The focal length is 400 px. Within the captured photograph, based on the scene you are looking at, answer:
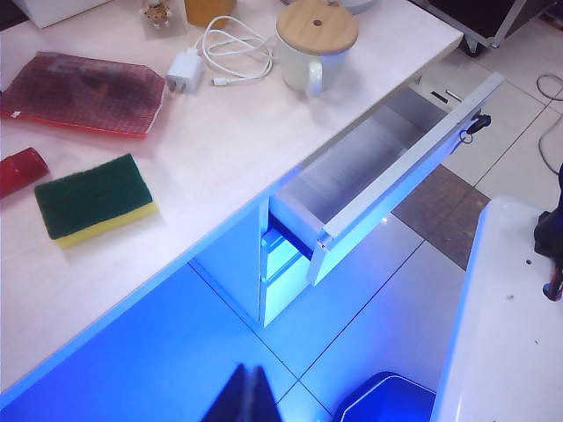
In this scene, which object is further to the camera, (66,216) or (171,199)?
(171,199)

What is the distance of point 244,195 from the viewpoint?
18.30 inches

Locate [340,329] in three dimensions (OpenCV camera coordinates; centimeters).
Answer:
(15.6, 35.3, 120.2)

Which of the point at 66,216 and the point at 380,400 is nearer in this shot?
the point at 66,216

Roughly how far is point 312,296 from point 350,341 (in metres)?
0.17

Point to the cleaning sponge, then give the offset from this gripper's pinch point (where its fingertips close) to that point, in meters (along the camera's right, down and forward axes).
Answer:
(95, 198), offset (-0.190, -0.052, 0.318)

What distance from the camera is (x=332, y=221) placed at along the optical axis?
0.48 m

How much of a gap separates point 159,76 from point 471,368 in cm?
48.9

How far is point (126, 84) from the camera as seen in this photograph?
19.24 inches

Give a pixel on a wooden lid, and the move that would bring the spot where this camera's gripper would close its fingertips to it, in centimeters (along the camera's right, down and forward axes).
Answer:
[316,45], offset (4.2, -24.0, 39.0)

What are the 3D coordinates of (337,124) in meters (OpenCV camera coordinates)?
(0.064, -0.117, 0.532)

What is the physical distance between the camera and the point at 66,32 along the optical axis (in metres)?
0.58

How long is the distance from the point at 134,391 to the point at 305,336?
48.7cm

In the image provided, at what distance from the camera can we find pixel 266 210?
581 millimetres

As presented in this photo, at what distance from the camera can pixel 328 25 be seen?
19.85 inches

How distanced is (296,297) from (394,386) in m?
0.37

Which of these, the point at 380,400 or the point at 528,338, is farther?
the point at 380,400

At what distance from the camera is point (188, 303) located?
1.20 m

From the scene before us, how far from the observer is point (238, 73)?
562mm
